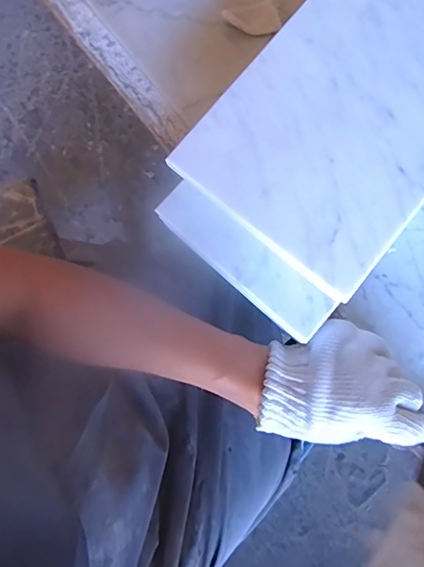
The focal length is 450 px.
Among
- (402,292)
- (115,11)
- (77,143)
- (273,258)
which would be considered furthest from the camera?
(77,143)

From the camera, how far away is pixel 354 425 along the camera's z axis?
32.5cm

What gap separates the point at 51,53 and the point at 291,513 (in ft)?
4.781

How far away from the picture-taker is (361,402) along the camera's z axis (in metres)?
0.320

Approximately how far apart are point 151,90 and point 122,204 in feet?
2.745

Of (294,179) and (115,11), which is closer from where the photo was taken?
(294,179)

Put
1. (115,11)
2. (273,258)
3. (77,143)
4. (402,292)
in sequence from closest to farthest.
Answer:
(273,258)
(402,292)
(115,11)
(77,143)

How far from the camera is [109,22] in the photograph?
1.458ft

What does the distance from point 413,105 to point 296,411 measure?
23.2 cm

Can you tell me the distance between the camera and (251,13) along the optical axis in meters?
0.417

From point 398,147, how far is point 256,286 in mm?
140

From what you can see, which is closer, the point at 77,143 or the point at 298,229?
the point at 298,229

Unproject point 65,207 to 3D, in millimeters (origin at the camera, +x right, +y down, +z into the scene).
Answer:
(-419, -227, 1292)

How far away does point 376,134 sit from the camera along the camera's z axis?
28.7cm

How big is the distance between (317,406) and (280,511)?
977 mm

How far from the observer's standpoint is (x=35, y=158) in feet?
4.268

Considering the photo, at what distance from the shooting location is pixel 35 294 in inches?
12.29

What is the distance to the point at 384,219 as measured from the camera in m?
0.282

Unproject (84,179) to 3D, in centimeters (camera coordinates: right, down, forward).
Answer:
(-36.9, -31.0, 128.7)

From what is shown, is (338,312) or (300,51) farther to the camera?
(338,312)

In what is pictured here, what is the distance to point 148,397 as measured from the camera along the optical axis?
0.452m

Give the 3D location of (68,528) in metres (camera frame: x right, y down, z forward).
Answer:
(-0.075, 0.127, 0.259)

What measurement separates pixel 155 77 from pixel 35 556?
1.299 ft
